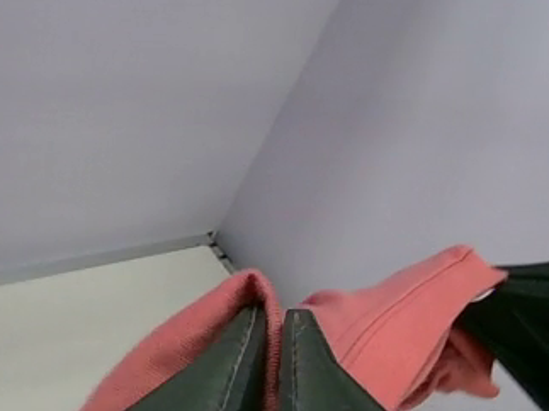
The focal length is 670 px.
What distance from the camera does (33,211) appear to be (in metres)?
0.851

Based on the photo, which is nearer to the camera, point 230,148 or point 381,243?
point 381,243

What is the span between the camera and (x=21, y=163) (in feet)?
2.584

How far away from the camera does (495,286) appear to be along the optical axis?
0.297 meters

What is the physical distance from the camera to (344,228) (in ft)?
3.138

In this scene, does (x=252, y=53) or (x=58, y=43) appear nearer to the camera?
(x=58, y=43)

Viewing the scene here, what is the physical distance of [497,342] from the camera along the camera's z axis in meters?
0.300

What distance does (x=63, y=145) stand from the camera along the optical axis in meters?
0.807

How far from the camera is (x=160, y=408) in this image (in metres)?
0.087

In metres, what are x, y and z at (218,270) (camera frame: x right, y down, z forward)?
(-0.089, 0.105, 1.063)

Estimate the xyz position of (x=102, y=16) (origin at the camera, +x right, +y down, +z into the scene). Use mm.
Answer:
(-181, -199, 718)

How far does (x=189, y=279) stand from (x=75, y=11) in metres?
0.455

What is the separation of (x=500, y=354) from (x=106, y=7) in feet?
1.875

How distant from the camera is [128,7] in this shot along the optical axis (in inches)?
28.76

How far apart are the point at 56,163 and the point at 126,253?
0.227 meters

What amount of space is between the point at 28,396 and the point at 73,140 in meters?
0.304

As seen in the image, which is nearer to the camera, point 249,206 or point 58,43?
point 58,43

